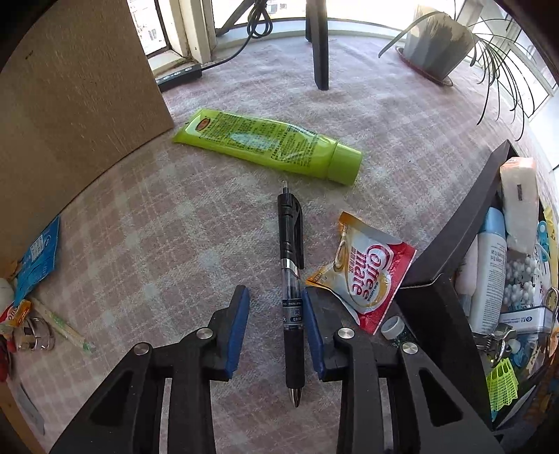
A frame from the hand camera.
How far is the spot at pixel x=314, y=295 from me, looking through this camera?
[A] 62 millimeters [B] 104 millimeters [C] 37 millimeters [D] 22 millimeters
B
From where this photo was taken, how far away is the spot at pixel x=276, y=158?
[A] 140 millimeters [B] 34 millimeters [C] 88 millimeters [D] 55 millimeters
A
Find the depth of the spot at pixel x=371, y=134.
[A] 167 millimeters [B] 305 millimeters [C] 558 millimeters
A
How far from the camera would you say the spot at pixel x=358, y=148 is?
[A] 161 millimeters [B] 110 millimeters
A
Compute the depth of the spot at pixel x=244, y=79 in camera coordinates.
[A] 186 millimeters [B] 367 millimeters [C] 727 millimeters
A
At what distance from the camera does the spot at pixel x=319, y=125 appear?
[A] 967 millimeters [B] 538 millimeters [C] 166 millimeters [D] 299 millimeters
C
